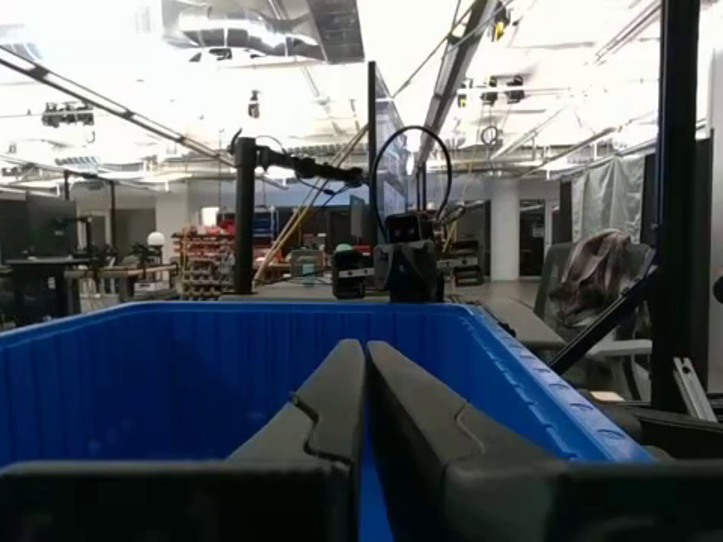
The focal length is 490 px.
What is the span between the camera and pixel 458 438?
6.4 cm

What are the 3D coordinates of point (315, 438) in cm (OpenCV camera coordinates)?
(-0.6, 2.2, 6.3)

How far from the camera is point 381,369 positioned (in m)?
0.089

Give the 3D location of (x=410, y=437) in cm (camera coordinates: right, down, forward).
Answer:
(0.7, 2.4, 7.0)

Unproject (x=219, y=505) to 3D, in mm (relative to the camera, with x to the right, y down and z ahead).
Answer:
(-10, 17, 34)

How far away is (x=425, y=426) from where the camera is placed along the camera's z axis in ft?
0.222

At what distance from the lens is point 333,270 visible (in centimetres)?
62.9

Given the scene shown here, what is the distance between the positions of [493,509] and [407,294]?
556mm

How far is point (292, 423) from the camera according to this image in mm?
67

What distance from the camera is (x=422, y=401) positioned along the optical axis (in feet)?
0.249

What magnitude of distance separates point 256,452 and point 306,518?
26mm

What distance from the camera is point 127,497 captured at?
33mm

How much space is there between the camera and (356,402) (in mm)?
75

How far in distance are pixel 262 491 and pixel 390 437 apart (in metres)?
0.050

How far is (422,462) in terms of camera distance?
0.215 ft
